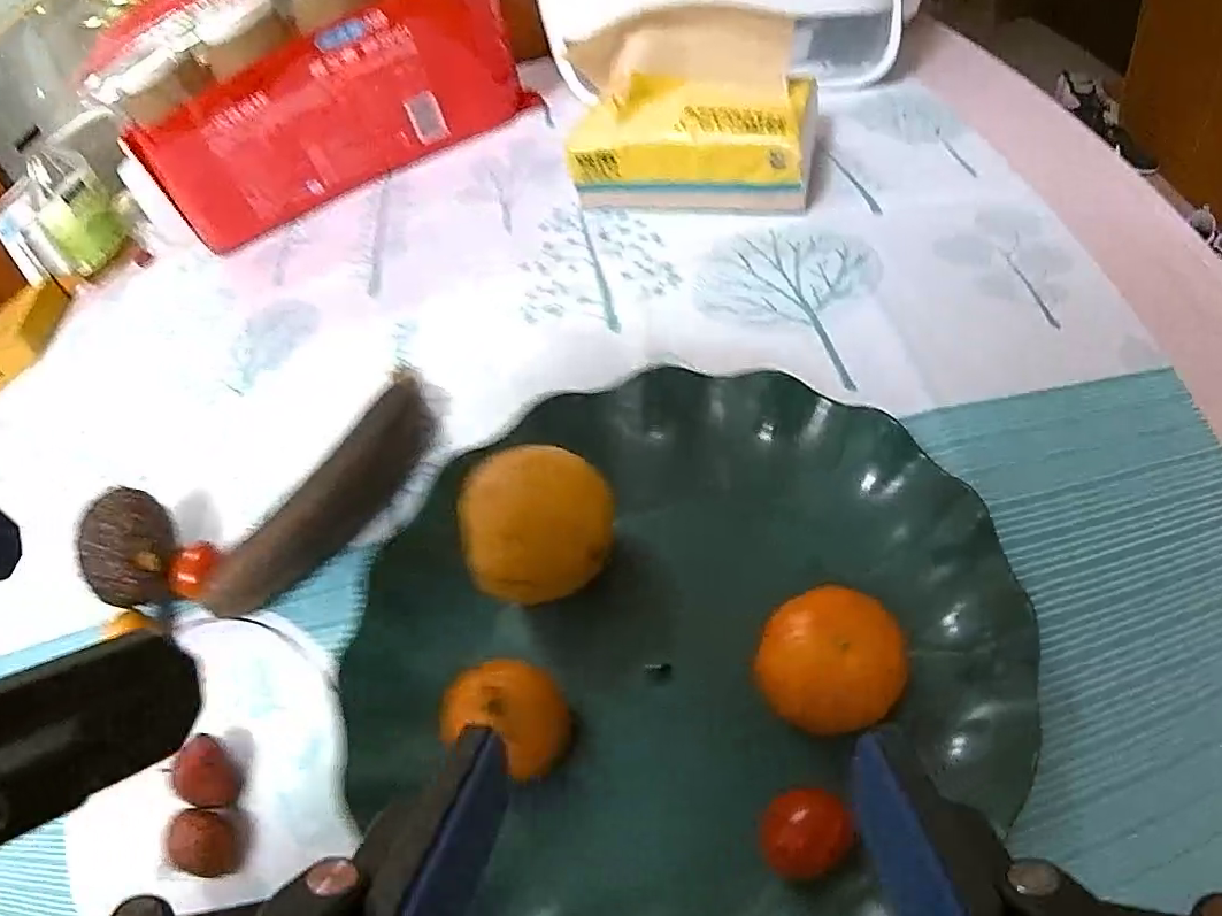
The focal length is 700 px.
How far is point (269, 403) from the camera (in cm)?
34.5
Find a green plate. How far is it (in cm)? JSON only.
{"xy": [629, 907], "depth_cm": 20.1}
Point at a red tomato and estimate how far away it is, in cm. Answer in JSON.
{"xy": [807, 834], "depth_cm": 18.6}
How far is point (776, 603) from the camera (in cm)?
24.3
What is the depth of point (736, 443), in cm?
26.8
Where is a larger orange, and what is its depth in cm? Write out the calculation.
Position in the image: (834, 653)
Edges: (761, 637), (904, 685)
Apparent size = √((904 - 761)² + (685 - 637)²) = 151 px
Actual size ≈ 4.6 cm
Distance from the camera = focal length · actual size / apparent size = 700 · 4.6 / 151 = 21.3 cm
